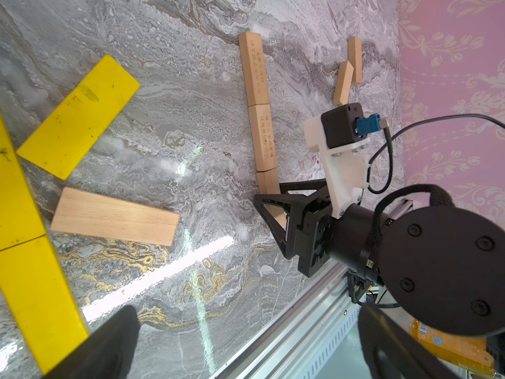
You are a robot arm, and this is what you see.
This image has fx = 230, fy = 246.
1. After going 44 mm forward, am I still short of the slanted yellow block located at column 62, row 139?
Yes
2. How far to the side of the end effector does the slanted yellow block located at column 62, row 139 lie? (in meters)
Left by 0.129 m
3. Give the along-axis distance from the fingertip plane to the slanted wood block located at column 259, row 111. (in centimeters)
21.9 cm
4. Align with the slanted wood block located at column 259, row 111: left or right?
Right
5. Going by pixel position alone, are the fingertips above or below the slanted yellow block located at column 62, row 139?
Below
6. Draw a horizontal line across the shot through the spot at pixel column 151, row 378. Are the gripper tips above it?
Yes
